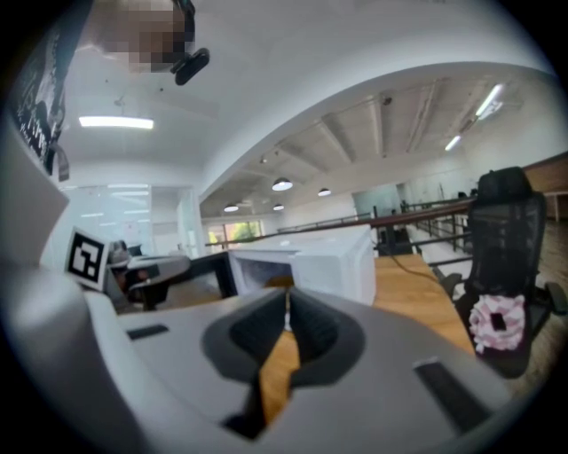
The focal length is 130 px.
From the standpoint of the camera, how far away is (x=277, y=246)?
32.6 centimetres

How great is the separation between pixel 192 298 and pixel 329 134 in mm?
4257

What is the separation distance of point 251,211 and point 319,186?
2.935 m

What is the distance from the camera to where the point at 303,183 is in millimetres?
5405

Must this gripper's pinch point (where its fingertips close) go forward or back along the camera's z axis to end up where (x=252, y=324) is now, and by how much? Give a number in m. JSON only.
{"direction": "back", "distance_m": 0.044}

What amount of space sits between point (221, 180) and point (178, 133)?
1.818 meters

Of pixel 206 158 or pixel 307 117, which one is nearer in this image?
pixel 307 117

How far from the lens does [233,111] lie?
182.5 centimetres

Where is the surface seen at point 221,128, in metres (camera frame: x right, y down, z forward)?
(-1.278, -1.828, 2.112)

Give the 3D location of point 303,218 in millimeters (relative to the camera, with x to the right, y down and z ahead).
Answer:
(614, -153, 5214)

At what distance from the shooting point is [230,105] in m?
1.896

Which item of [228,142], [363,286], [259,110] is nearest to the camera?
[363,286]

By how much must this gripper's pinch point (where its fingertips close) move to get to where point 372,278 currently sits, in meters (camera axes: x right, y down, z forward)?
(0.252, 0.111, 0.225)

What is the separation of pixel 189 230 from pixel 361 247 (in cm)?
360.1

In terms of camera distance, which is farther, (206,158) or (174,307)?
(206,158)

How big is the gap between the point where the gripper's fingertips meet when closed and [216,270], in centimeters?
40.8

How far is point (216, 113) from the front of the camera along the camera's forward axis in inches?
83.51

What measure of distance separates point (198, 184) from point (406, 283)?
145.46 inches

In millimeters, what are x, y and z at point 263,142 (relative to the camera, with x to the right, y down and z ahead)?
(-299, -987, 1486)

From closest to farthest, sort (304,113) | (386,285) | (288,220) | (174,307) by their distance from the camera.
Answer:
(174,307), (386,285), (304,113), (288,220)

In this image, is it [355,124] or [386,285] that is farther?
[355,124]

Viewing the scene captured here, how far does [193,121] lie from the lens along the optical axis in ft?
6.875

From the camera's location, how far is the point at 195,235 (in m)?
2.647

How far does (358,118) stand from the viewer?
2743 millimetres

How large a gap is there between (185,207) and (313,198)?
14.390 feet

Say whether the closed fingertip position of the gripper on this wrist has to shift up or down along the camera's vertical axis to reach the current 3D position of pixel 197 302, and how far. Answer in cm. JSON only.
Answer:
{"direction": "down", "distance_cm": 20.8}

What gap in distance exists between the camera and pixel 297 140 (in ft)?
11.449
